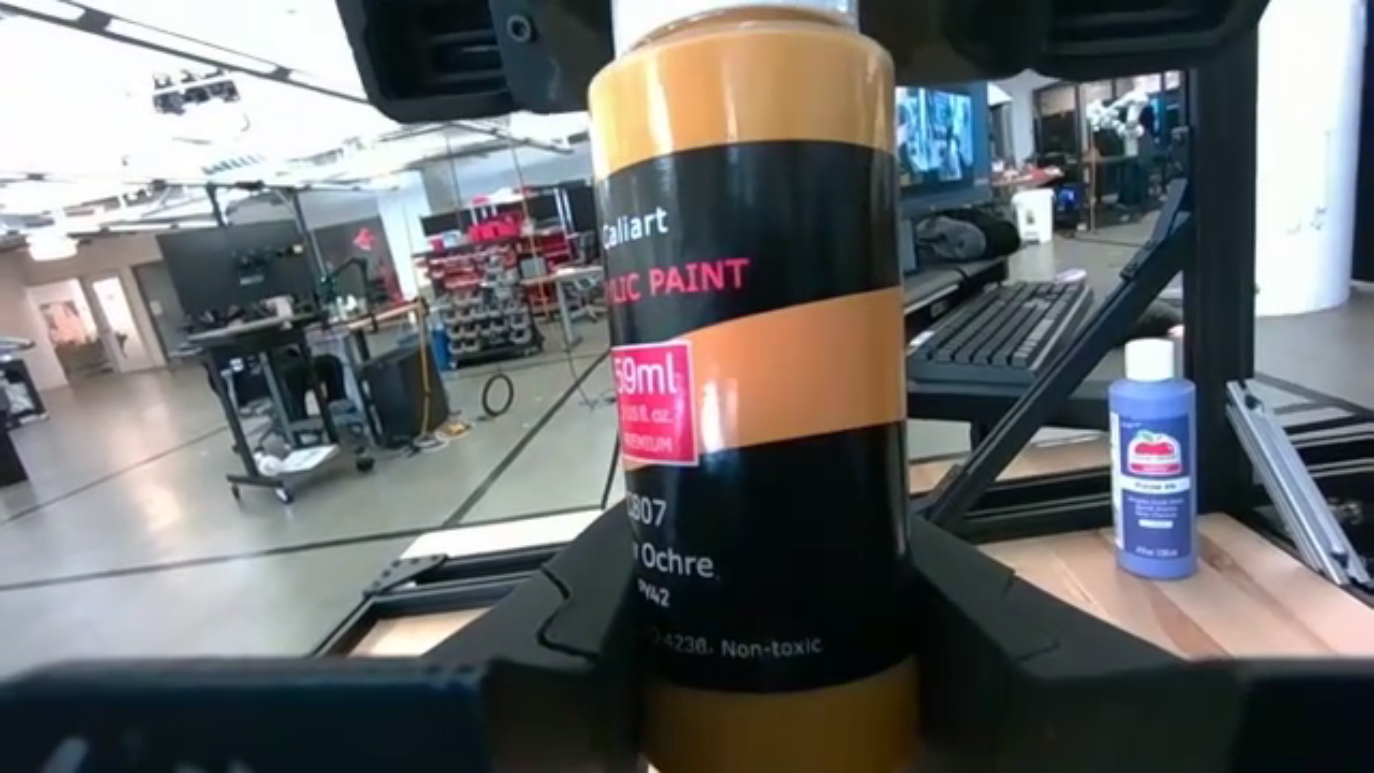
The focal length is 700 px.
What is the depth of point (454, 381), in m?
5.607
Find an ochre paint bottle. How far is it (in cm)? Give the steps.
Pixel: (739, 368)
Endpoints: (616, 399), (904, 384)
Size in the image = sqrt((904 - 616)^2 + (399 - 384)^2) = 288 px
True size ≈ 3.1 cm
Depth = focal length * true size / size in the image = 700 * 3.1 / 288 = 7.5 cm
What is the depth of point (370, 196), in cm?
525.0
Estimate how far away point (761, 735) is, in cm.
7.1
